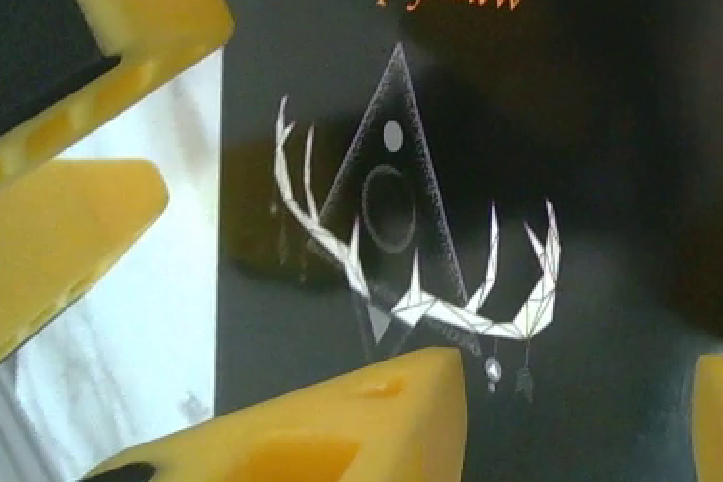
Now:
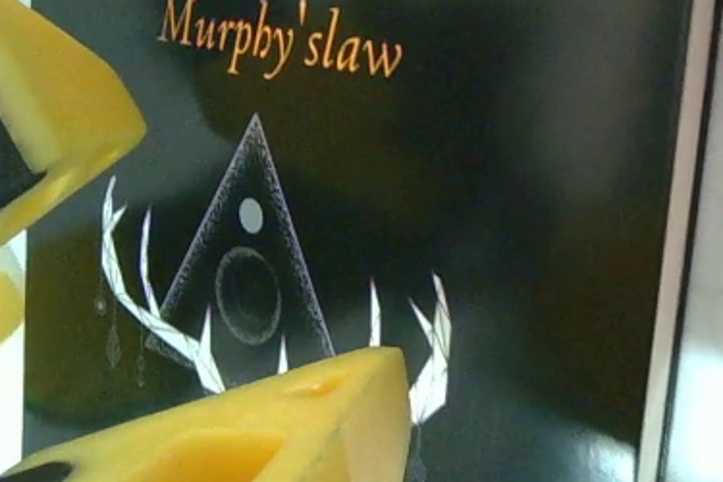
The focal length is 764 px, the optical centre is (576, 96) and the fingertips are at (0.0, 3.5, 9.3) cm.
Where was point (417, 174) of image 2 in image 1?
[536, 103]
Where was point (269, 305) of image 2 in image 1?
[406, 219]
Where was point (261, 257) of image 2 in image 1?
[400, 174]
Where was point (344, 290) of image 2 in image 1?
[469, 208]
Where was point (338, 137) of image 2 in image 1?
[468, 66]
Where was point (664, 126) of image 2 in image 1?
out of view
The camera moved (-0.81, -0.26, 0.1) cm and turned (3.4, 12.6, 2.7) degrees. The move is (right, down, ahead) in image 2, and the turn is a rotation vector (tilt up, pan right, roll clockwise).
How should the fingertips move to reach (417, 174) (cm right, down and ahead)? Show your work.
Same point in image 1: (536, 103)
Lens distortion: small
Corrected for the turn = (536, 103) rotated by (-3.4, -12.6, -2.7) degrees = (364, 156)
Parallax in x = 364 − 417 = -53 px
Pixels from centre = 364 − 576 = -212 px
Depth = (focal length × move right − pixels from centre × move ahead) / parallax = (764 × (-0.81) − (-212) × 0.1) / (-53) = (-618.84 − (-21.2)) / (-53) = -597.64 / (-53) = 11.3 cm
Right of the camera = (x − centre x) × depth / focal length = (417 − 576) × 11.3 / 764 = -2.4 cm
Down from the camera = (y − centre y) × depth / focal length = (174 − 96) × 11.3 / 764 = 1.2 cm
Offset = (right, down, depth) − fingertips = (-2.4, 1.2, 11.3) − (0.0, 3.5, 9.3) = (-2.4, -2.3, 2.0) cm
If I closed now, would that point be between the fingertips? no
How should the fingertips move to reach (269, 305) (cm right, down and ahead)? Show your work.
Same point in image 1: (406, 219)
Lens distortion: small
Corrected for the turn = (406, 219) rotated by (-3.4, -12.6, -2.7) degrees = (222, 291)
Parallax in x = 222 − 269 = -47 px
Pixels from centre = 222 − 576 = -354 px
Depth = (focal length × move right − pixels from centre × move ahead) / parallax = (764 × (-0.81) − (-354) × 0.1) / (-47) = (-618.84 − (-35.4)) / (-47) = -583.44 / (-47) = 12.4 cm
Right of the camera = (x − centre x) × depth / focal length = (269 − 576) × 12.4 / 764 = -5.0 cm
Down from the camera = (y − centre y) × depth / focal length = (305 − 96) × 12.4 / 764 = 3.4 cm
Offset = (right, down, depth) − fingertips = (-5.0, 3.4, 12.4) − (0.0, 3.5, 9.3) = (-5.0, -0.1, 3.1) cm
If I closed now, would that point be between the fingertips? no
